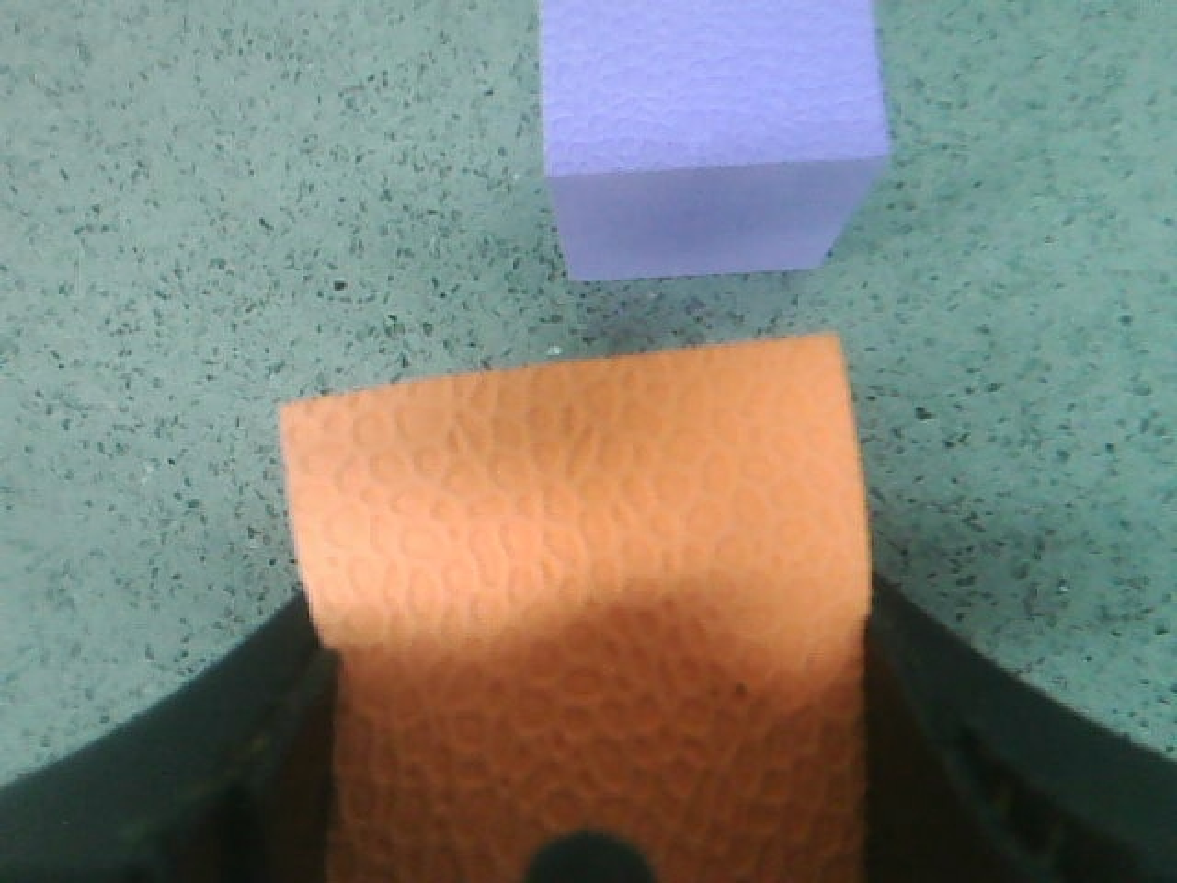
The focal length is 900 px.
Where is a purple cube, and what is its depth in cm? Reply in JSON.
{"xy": [718, 142], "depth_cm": 15.7}
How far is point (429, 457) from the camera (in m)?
0.09
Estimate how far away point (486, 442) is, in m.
0.10
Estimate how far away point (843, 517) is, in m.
0.10
